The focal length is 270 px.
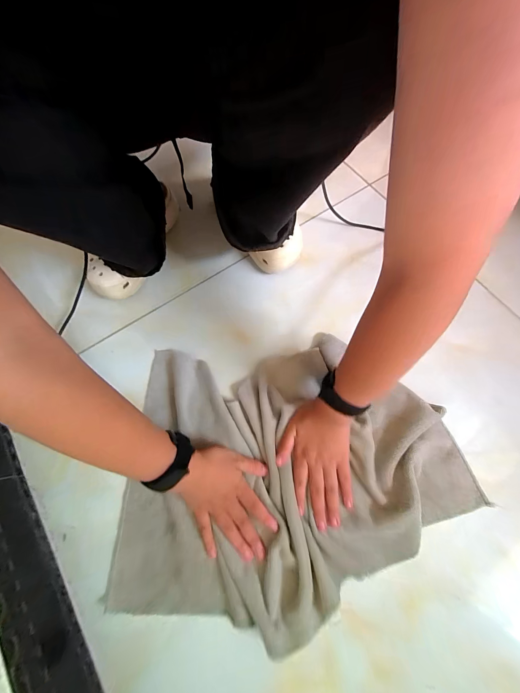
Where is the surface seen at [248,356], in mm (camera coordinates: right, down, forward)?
(-21, 16, 449)

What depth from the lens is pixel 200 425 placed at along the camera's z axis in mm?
396

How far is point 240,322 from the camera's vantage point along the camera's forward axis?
476 mm

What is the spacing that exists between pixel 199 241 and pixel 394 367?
434mm

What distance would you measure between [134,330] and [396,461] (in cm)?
46.5

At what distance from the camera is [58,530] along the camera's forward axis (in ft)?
1.208

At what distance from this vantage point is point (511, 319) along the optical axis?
0.451 metres

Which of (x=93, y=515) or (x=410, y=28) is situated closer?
(x=410, y=28)

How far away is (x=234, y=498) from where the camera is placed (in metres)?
0.365

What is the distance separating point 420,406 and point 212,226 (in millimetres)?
488

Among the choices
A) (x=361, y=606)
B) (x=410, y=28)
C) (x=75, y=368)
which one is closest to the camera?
(x=410, y=28)

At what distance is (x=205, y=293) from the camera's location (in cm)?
49.4

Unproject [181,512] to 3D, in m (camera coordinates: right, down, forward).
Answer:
(-0.107, 0.224, 0.365)

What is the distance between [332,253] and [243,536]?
0.487 m

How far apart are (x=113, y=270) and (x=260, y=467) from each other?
0.385m

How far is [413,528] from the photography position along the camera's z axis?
34.8 centimetres

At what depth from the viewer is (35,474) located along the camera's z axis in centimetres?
39.3

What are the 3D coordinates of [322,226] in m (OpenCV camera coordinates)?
(0.123, -0.238, 0.530)

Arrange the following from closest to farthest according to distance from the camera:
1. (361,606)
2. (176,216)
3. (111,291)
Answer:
(361,606) < (111,291) < (176,216)

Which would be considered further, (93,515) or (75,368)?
(93,515)

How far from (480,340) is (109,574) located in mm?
641

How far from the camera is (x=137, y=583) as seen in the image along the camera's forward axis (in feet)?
1.129

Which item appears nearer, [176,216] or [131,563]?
[131,563]
